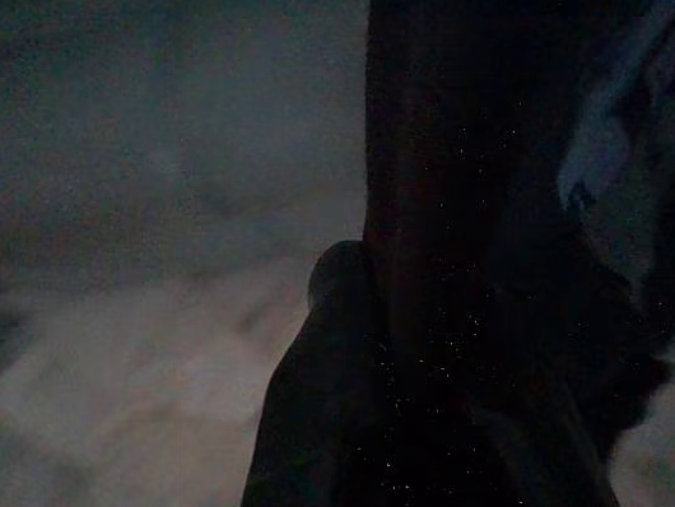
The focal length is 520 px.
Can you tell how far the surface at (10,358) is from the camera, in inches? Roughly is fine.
Its depth is about 38 in.

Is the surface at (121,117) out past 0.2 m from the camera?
yes

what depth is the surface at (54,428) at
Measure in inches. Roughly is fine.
I'd estimate 35 in.

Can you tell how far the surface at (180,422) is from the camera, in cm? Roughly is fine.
Estimated at 82 cm.

